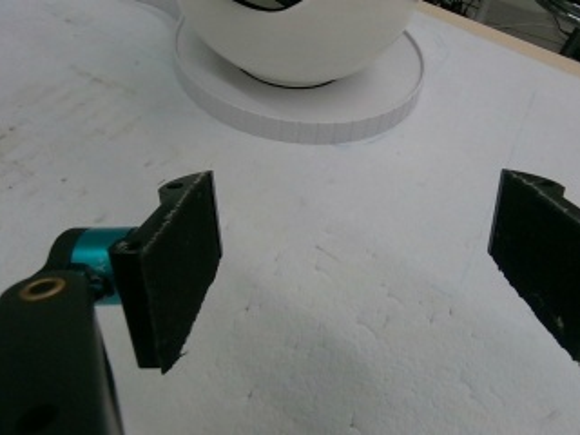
When the bowl seen at (299, 35) and the spot at (162, 310) are compared by distance to the camera, the closer is the spot at (162, 310).
The spot at (363, 205) is at a depth of 19.8 centimetres.
Relative to the camera, the spot at (13, 289) sits at a depth of 7.0 centimetres.
The depth of the spot at (265, 283) exceeds that of the spot at (104, 374) by 11.6 centimetres.
